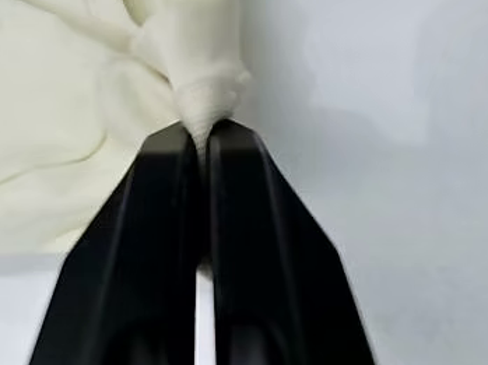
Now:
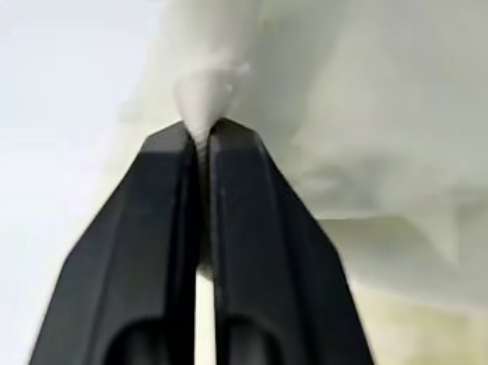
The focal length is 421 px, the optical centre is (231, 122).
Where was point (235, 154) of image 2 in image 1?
on the gripper
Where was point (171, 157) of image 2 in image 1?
on the gripper
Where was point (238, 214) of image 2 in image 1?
on the gripper
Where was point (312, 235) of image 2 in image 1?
on the gripper
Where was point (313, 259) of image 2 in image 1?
on the gripper
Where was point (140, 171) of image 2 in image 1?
on the gripper
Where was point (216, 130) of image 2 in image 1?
on the gripper
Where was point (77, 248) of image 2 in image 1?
on the gripper
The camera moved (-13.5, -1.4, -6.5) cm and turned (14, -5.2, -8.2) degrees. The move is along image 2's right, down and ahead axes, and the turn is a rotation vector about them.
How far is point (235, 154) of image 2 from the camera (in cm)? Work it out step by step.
Same point in image 1: it moves with the camera, so can't triangulate
Depth by eye ≈ 7.4 cm
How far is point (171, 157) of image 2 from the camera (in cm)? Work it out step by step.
Same point in image 1: it moves with the camera, so can't triangulate
Depth by eye ≈ 7.3 cm
